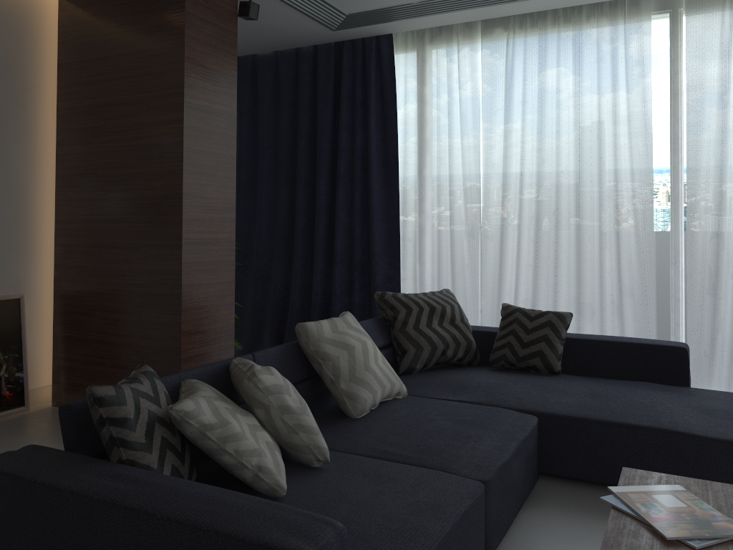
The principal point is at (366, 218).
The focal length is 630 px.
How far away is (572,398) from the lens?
2.91m

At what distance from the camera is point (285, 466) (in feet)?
6.75

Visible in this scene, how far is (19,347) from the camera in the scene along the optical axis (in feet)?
12.5

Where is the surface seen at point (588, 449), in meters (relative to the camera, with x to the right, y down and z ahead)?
(0.94, 0.98, 2.68)

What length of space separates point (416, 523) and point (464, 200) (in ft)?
9.87

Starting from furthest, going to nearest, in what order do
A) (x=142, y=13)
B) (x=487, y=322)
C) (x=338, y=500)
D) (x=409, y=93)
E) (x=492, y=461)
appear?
(x=409, y=93), (x=487, y=322), (x=142, y=13), (x=492, y=461), (x=338, y=500)

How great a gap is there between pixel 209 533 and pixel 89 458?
0.54 m

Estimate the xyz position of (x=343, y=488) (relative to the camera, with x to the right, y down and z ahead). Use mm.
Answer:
(-67, 802, 1882)

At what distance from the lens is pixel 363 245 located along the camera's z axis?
4827 millimetres

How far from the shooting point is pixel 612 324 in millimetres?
4064

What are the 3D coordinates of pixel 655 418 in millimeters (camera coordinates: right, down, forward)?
(1210, 838, 2650)

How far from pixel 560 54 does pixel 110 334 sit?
3.34 metres

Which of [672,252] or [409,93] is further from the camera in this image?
[409,93]

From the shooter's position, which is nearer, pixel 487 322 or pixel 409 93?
pixel 487 322

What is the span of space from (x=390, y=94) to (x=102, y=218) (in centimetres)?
220

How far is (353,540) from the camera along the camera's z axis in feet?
5.14

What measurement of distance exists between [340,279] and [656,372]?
232cm

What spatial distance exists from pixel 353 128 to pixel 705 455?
320 cm

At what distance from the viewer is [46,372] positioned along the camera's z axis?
400 cm

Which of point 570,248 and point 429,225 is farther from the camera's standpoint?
point 429,225

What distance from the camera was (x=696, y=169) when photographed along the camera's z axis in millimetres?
3789

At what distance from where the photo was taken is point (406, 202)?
4.70 metres

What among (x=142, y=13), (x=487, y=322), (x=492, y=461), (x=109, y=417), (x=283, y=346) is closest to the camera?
(x=109, y=417)
